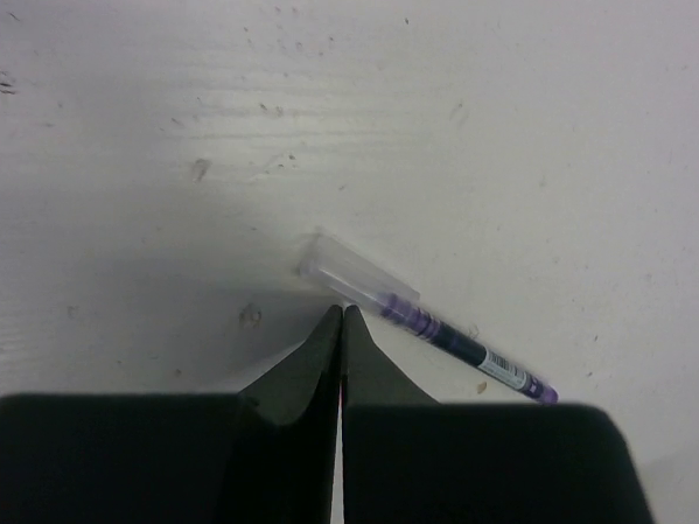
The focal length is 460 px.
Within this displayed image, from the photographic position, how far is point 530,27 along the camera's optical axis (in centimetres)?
15.0

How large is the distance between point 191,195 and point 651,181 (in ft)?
0.635

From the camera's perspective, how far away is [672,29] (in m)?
0.177

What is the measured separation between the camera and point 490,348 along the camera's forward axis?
0.608 ft

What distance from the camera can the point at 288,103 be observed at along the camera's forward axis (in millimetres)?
125

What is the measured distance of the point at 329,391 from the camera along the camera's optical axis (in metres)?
0.083

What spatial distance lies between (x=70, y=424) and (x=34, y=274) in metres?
0.097

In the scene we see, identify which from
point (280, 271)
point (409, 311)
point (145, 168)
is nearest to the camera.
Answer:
point (145, 168)

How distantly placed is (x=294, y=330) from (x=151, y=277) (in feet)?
0.151

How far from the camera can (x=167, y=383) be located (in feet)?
0.439

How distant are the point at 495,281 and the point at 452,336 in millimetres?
28

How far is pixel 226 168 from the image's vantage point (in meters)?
0.124

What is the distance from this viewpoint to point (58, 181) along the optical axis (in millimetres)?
109

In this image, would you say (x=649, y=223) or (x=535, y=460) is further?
(x=649, y=223)

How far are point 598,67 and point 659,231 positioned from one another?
92 mm

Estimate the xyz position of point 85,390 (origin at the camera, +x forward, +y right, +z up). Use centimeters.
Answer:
(12.5, -7.2, -3.5)

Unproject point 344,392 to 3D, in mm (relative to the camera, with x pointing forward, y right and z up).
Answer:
(81, -1, -23)

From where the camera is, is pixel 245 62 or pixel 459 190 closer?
pixel 245 62

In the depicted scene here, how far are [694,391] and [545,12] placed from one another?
251 millimetres

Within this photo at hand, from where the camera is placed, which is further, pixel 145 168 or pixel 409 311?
pixel 409 311

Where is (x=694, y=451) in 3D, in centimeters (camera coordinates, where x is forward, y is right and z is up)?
(29.5, 23.2, -12.7)

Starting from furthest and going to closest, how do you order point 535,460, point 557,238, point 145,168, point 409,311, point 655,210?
point 655,210 > point 557,238 > point 409,311 > point 145,168 > point 535,460

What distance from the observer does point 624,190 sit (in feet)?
0.630
